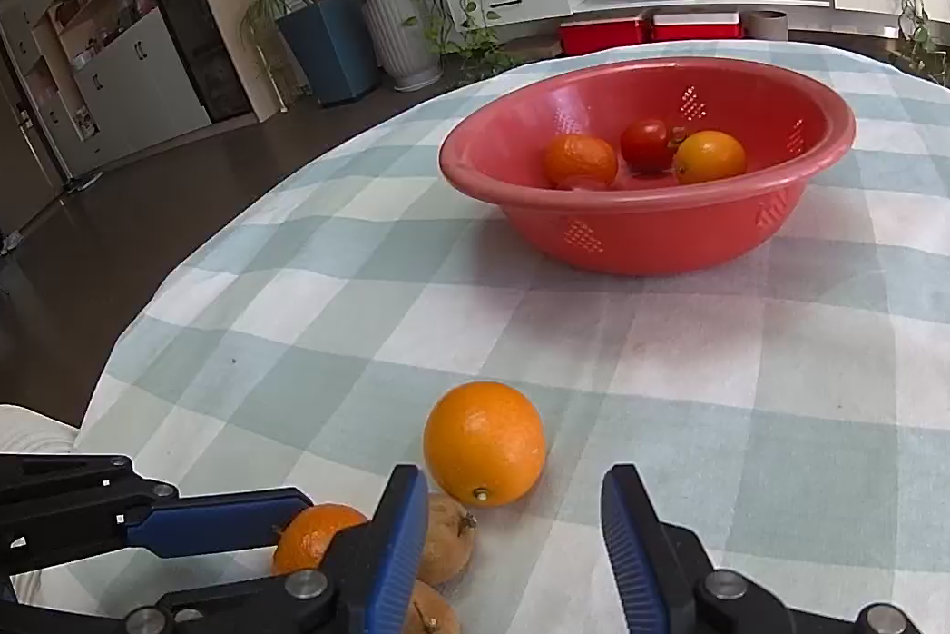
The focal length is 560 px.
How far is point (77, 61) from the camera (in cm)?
302.1
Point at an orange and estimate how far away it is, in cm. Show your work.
Location: (482, 431)
Edges: (484, 381), (484, 505)
Span in the image = 505 - 381 = 124 px
Actual span ≈ 3.7 cm
Depth = focal length * actual span / span in the image = 560 * 3.7 / 124 = 16.7 cm
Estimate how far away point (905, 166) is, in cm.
25.7
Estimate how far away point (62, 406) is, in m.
1.332
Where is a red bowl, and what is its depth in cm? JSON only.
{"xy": [794, 128], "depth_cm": 24.4}
